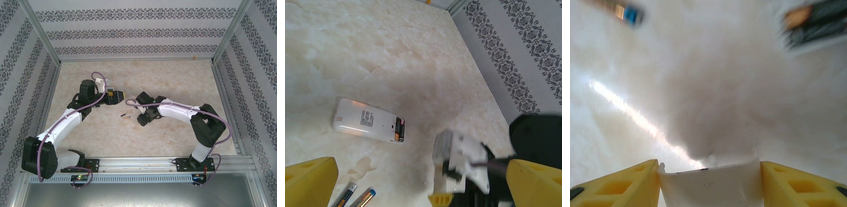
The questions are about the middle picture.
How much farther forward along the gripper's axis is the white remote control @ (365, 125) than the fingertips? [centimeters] 16.2
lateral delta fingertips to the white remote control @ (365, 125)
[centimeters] 9.1 left
